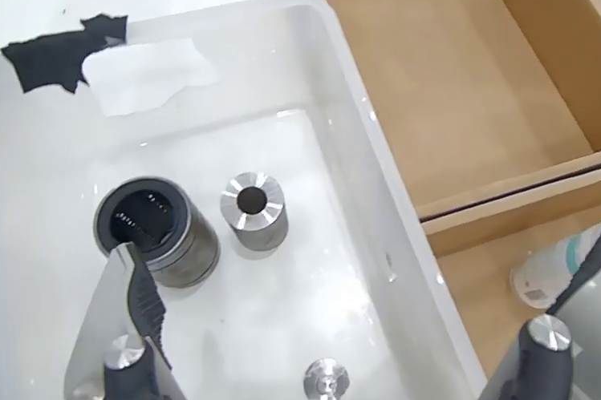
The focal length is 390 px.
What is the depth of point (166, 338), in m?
0.249
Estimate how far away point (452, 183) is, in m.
0.298
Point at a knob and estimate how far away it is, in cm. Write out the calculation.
Position in the image: (326, 381)
Opposite edges: (306, 370), (342, 395)
Apparent size = √((342 - 306)² + (395 - 370)²) = 44 px
Physical size ≈ 2.4 cm
Distance from the camera = focal length × physical size / apparent size = 390 × 2.4 / 44 = 21.3 cm
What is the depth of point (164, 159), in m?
0.287
